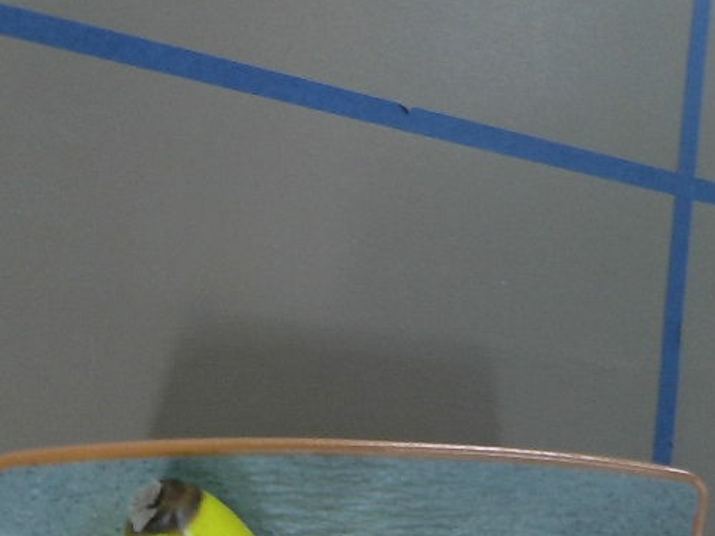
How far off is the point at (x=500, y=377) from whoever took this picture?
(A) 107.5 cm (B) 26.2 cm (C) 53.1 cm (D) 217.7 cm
(B) 26.2 cm
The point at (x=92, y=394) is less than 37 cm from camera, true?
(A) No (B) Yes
(B) Yes
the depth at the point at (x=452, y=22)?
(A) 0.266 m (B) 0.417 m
(A) 0.266 m
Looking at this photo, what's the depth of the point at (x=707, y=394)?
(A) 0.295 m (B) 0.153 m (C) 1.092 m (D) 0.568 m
(A) 0.295 m
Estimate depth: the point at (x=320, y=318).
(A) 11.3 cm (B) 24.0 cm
(B) 24.0 cm
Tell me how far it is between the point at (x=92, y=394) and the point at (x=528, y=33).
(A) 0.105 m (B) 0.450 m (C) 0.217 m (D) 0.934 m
(C) 0.217 m
